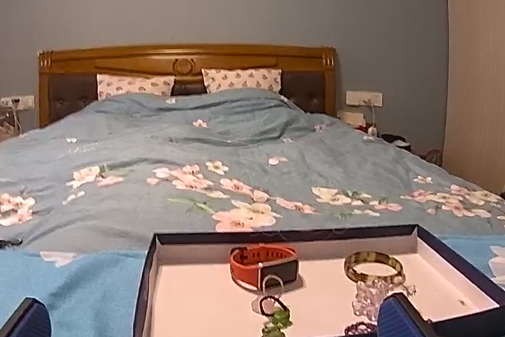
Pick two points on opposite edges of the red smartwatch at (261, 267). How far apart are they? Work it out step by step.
Real size ≈ 6.5 cm
Opposite edges: (229, 270), (299, 264)
Apparent size = √((299 − 229)² + (270 − 264)²) = 70 px
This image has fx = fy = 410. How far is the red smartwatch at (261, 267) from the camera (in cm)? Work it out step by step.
Depth = focal length × real size ÷ apparent size = 410 × 6.5 ÷ 70 = 38.1 cm
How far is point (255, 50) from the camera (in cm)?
230.4
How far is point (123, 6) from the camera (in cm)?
228.8
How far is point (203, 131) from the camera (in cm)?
172.4
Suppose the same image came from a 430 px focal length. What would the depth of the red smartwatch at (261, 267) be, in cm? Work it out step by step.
Depth = focal length × real size ÷ apparent size = 430 × 6.5 ÷ 70 = 39.9 cm
